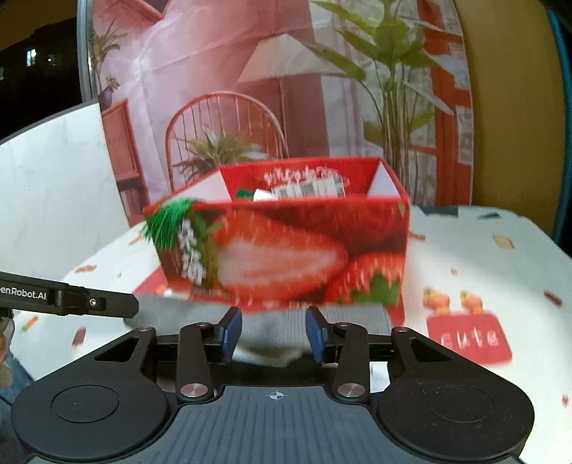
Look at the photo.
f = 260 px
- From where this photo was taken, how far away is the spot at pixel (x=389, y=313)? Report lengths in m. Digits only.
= 0.270
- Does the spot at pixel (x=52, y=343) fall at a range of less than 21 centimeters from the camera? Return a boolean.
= False
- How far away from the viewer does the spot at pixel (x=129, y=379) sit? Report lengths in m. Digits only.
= 0.056
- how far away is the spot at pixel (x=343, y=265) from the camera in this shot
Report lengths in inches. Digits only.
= 10.5
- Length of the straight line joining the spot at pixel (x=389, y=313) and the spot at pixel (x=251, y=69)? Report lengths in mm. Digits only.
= 670
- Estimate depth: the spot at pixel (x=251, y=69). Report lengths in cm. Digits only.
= 59.8
